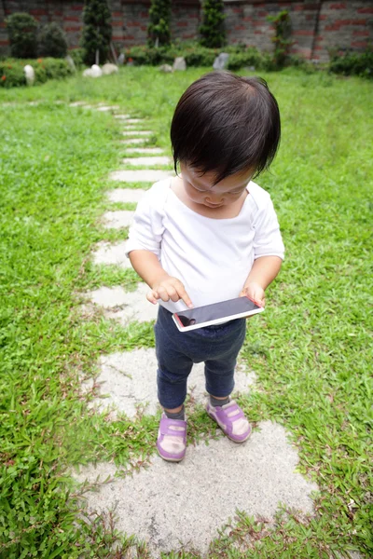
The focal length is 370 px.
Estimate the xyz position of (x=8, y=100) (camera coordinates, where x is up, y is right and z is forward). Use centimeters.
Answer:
(371, -367, 765)

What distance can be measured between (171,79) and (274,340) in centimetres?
949

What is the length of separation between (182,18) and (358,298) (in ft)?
51.2

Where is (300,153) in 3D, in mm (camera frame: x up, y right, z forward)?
(1521, 1375, 4453)

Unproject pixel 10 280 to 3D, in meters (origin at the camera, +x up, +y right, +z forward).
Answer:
(-0.01, -1.12, 2.36)

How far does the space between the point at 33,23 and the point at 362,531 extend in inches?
575

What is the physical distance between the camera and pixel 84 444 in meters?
1.51

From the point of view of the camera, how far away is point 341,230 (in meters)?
3.05

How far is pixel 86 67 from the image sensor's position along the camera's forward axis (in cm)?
1222

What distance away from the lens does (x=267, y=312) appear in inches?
89.4

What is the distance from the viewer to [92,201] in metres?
3.36

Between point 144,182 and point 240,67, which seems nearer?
point 144,182

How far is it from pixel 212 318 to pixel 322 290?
5.36 ft

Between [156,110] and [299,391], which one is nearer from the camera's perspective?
[299,391]

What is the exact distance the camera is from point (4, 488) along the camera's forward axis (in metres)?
1.33

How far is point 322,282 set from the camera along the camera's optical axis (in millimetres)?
2492

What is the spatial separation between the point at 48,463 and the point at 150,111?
614cm

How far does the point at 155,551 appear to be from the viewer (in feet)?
3.99

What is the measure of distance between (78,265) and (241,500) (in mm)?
1765

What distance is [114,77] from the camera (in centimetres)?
1015

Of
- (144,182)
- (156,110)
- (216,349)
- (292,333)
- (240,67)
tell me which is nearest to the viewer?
(216,349)

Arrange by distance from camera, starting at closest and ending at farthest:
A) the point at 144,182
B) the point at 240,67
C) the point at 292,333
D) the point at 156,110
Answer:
the point at 292,333 < the point at 144,182 < the point at 156,110 < the point at 240,67

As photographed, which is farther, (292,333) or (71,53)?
(71,53)
